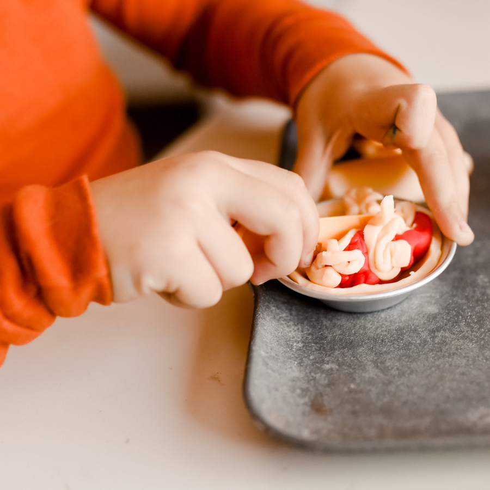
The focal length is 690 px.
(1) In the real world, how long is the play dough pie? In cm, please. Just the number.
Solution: 6.6
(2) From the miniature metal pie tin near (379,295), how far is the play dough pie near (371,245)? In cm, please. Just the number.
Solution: 2.4
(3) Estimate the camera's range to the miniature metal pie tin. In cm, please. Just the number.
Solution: 27.9
